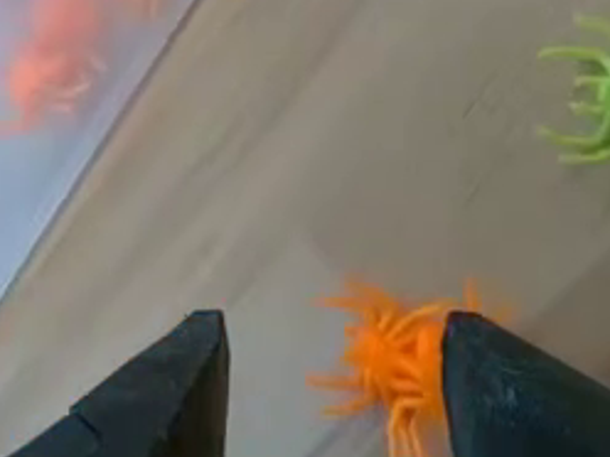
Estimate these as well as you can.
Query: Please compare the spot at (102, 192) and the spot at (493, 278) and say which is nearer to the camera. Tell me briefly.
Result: Going with the spot at (493, 278).
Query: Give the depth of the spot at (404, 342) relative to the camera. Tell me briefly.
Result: 0.154 m.
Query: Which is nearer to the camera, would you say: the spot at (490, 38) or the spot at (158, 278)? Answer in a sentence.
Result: It's the spot at (490, 38).
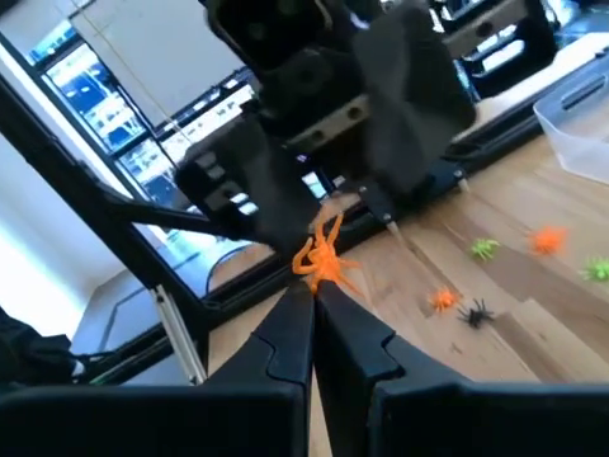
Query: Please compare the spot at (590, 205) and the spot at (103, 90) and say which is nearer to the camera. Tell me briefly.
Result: Going with the spot at (590, 205).
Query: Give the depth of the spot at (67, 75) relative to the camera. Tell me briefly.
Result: 2.864 m.
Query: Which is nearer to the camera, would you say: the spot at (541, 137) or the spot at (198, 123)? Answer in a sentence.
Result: It's the spot at (541, 137).
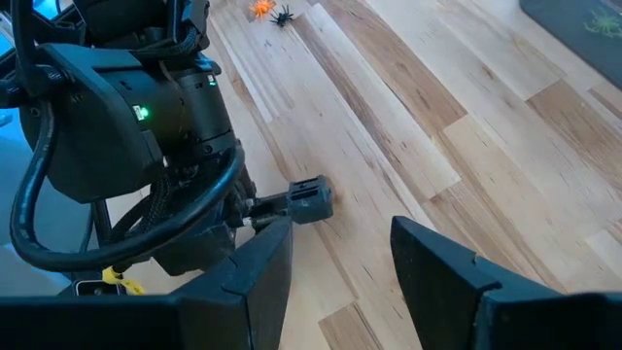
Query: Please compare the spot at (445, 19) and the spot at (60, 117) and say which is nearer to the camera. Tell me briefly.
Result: Going with the spot at (60, 117).
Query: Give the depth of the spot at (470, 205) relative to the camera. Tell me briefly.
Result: 0.274 m.
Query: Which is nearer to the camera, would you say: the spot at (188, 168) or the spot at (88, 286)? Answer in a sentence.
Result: It's the spot at (188, 168).
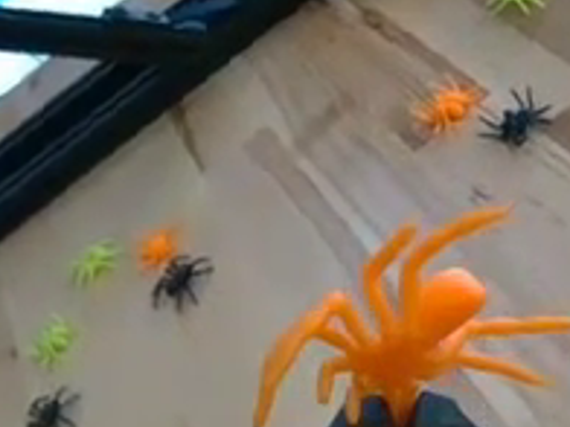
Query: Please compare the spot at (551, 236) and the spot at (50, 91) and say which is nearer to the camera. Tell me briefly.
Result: Going with the spot at (551, 236).
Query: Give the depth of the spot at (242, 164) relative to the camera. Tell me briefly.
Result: 0.498 m.
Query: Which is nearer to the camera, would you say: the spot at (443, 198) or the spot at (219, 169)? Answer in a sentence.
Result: It's the spot at (443, 198).
